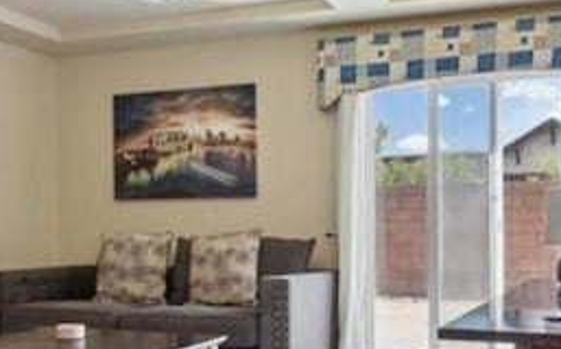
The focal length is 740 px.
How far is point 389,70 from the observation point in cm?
458

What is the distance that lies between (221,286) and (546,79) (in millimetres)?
2300

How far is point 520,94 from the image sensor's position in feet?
14.4

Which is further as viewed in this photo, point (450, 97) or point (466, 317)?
point (450, 97)

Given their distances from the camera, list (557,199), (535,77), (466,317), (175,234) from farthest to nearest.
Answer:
(175,234), (535,77), (557,199), (466,317)

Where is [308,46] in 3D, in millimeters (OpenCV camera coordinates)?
(197, -832, 4923)

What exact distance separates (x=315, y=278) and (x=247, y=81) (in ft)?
5.02

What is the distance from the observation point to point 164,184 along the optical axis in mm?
5295

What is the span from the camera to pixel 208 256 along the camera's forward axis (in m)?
4.59

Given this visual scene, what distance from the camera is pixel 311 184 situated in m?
4.87

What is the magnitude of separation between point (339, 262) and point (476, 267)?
33.5 inches

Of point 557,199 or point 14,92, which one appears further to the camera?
point 14,92

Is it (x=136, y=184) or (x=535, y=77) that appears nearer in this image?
(x=535, y=77)

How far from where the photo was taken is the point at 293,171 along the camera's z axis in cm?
493

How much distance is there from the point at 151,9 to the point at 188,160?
1.05 meters

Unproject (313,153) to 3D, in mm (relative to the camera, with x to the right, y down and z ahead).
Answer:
(224, -131, 4869)

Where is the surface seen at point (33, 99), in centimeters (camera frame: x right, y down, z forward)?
(-176, -53, 556)

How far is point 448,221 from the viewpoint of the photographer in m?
4.55

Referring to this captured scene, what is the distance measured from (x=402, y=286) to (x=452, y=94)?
1.25m

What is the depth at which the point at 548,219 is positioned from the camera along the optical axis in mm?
2689

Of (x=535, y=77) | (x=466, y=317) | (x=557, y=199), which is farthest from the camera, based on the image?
(x=535, y=77)

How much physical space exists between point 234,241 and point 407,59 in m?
1.54

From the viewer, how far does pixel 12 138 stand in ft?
17.6
